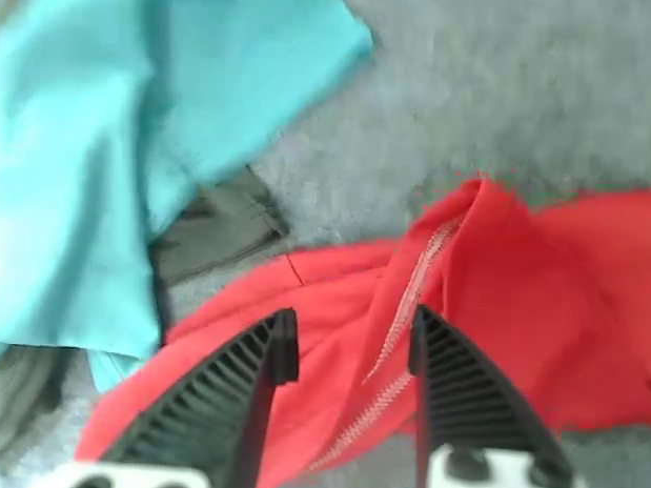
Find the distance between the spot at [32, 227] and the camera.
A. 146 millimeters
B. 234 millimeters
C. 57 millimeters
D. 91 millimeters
B
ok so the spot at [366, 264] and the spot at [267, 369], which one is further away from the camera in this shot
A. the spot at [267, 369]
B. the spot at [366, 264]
B
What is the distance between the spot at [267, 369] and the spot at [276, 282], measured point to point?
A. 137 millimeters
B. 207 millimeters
A
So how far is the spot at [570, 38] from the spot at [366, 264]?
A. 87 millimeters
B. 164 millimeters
B
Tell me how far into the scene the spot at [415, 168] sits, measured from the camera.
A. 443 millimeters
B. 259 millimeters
B
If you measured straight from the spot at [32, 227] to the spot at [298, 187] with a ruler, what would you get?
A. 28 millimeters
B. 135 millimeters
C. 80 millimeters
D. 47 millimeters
B
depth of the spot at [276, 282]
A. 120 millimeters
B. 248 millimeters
B
